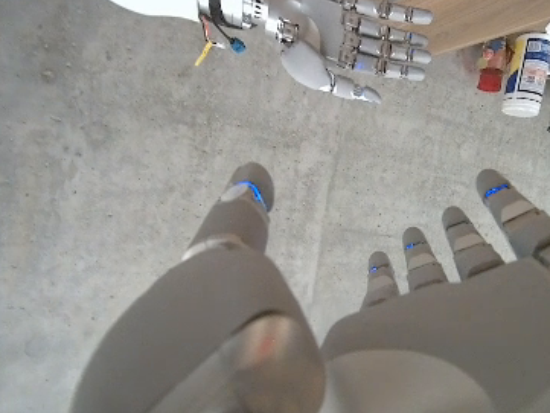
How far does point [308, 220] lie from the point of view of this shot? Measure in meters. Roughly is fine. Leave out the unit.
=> 1.02
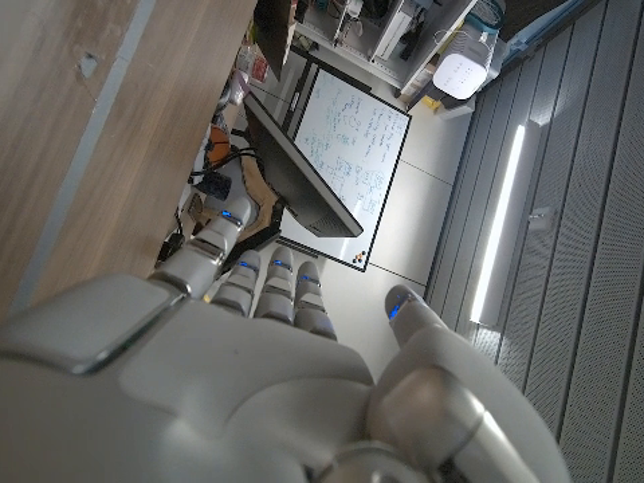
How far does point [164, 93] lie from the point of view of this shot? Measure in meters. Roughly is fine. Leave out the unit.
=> 0.34
